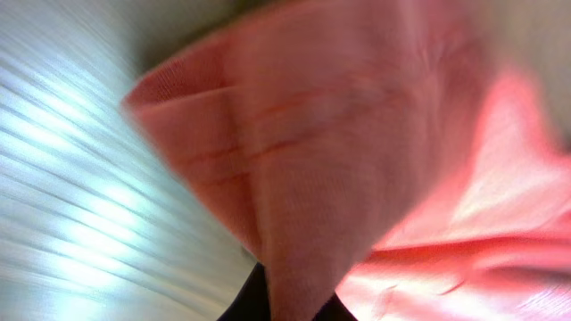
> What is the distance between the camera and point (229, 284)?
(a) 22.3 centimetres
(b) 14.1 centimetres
b
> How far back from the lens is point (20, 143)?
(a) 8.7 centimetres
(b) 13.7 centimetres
a
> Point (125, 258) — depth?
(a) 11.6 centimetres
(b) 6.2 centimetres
a
